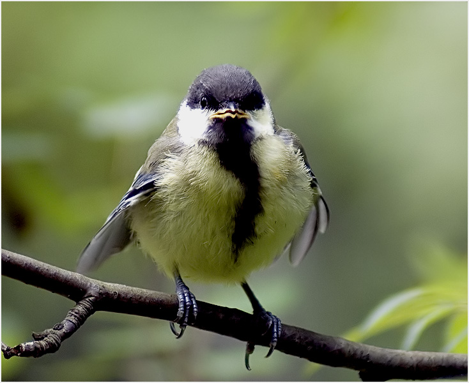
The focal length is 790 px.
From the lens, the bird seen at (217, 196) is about 23.4 centimetres away.
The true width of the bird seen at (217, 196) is 8.0 centimetres.
